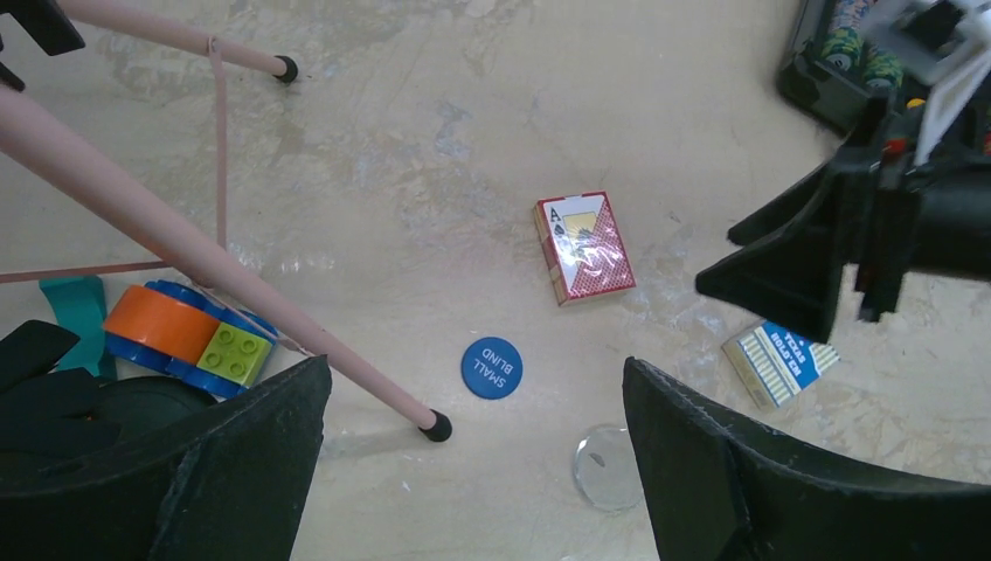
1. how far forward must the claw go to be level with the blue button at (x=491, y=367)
5.3 in.
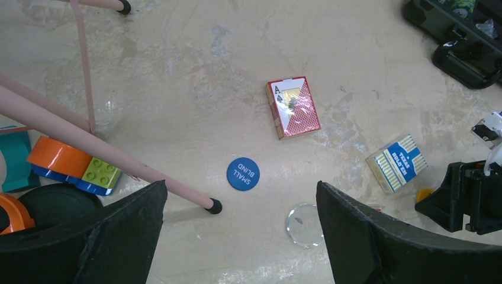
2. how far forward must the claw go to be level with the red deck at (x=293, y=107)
8.8 in.
